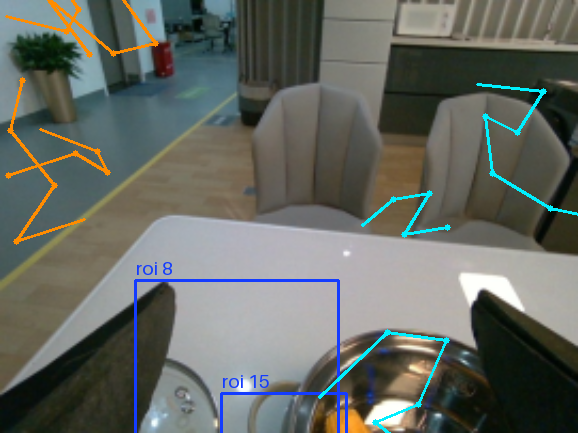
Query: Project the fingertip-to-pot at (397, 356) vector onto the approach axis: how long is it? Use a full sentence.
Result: The pot at (397, 356) lies ahead of the gripper tips, along the gripper axis, by 6.7 inches.
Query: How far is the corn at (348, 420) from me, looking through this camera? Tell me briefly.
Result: The corn at (348, 420) is at a depth of 13.7 inches.
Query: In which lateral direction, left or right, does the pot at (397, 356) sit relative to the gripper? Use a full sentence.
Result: Relative to my fingers, the pot at (397, 356) is on my right.
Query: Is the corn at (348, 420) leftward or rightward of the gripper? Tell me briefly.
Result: Measured against the claw, the corn at (348, 420) lies right.
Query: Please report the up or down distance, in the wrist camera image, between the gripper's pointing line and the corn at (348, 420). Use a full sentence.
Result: To line the gripper up with the corn at (348, 420) in its own frame, it must move 10.7 inches down.
